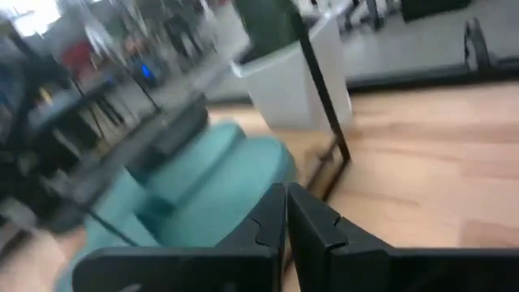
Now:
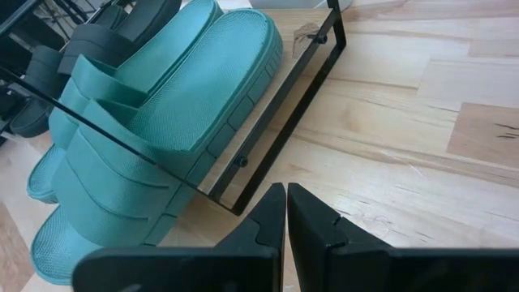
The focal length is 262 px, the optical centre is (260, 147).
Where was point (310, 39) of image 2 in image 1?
[318, 158]
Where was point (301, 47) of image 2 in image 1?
[311, 165]
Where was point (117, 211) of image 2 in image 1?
out of view
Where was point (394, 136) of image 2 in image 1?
hidden
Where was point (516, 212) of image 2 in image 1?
out of view
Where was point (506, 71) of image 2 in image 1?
[497, 190]
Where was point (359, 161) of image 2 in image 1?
hidden
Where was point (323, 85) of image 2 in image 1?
[333, 196]
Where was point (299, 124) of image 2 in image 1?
hidden
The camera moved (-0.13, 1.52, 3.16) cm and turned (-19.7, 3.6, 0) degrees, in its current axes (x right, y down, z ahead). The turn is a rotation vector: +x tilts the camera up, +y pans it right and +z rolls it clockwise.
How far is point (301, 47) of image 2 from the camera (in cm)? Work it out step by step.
In image 1: (311, 165)
Lens distortion: small
Without the rotation = (311, 165) rotated by (19.7, -3.6, 0) degrees = (295, 73)
Disparity in y = 73 - 47 = 26 px
Pixels from centre = 73 - 147 = -74 px
Depth = (focal length × move down - pixels from centre × move ahead) / disparity = (262 × 1.52 - (-74) × 3.16) / 26 = (398.24 - (-233.84)) / 26 = 632.08 / 26 = 24.3 cm
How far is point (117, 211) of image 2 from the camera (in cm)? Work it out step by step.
In image 1: out of view, so can't triangulate
Depth by eye ≈ 16.8 cm
